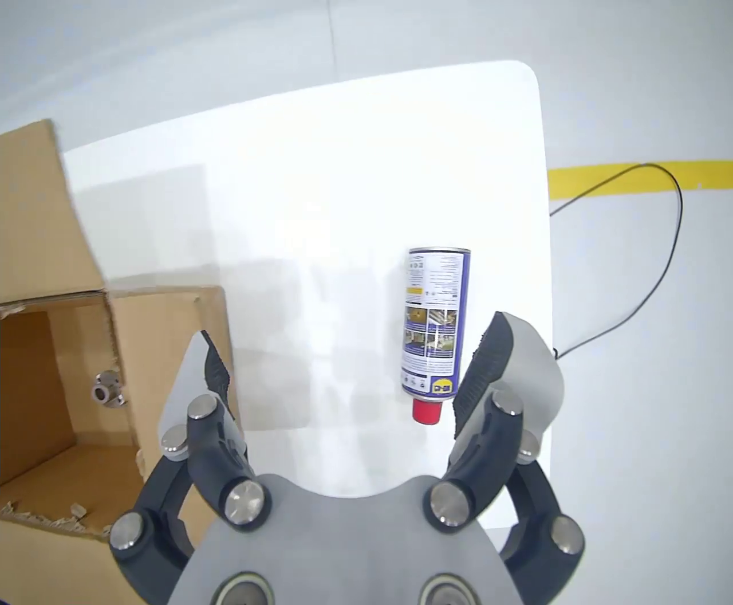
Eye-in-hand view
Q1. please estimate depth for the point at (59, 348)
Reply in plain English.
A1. The camera is 0.397m from the point at (59, 348).

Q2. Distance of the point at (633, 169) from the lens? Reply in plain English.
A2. It's about 0.790m away.

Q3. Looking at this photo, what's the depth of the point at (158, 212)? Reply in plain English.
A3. 0.362m.

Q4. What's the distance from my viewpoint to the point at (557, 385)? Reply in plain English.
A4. Looks like 0.081m.

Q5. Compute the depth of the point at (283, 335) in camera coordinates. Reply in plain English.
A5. It's roughly 0.369m from the lens.

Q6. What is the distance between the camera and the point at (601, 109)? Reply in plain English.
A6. It's about 0.787m away.

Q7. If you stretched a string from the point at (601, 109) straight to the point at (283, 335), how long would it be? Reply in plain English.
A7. Somewhere around 1.193m.

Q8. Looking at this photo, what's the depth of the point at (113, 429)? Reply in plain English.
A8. Its depth is about 0.401m.

